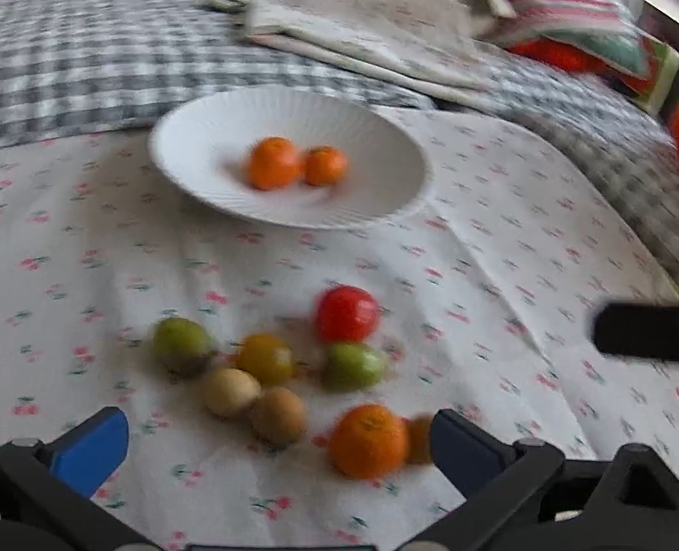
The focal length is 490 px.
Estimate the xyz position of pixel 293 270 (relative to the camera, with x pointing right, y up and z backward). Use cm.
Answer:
(-3.0, 0.3, -31.9)

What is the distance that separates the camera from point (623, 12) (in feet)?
2.20

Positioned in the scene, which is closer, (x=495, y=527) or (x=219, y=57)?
(x=495, y=527)

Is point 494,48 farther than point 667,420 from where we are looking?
Yes

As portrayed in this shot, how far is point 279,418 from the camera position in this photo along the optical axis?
217mm

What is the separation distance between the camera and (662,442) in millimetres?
268

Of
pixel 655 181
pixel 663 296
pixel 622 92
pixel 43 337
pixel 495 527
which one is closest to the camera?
pixel 495 527

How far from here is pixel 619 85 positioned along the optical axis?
79.0 cm

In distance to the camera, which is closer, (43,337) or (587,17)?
(43,337)

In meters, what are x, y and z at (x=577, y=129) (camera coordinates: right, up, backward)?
(0.283, 0.171, -0.507)

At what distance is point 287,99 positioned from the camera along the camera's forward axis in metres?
0.43

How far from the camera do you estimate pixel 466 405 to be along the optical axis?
26.4cm

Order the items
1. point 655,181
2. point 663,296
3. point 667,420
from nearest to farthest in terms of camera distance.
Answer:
point 667,420 < point 663,296 < point 655,181

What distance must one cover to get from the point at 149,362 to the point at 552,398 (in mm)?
242

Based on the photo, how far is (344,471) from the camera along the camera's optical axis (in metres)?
0.22

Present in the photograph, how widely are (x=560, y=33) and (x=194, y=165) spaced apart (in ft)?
2.09

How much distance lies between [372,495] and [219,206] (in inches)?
7.36

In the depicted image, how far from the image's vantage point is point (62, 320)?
0.821 feet

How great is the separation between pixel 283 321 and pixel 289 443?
0.08m

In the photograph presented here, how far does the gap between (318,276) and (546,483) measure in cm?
24.9

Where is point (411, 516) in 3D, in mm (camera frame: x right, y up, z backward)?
(37, -114, -212)

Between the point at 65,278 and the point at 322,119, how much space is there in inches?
10.47

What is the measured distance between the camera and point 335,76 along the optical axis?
494mm
